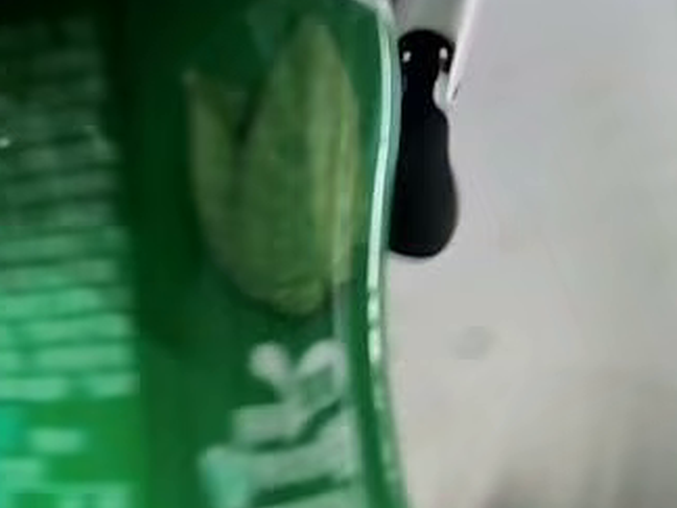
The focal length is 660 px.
which farther point (646,475) or point (235,245) = point (646,475)
which farther point (581,417) or point (241,1) = point (581,417)
which farther point (398,185) or point (111,312) = point (398,185)
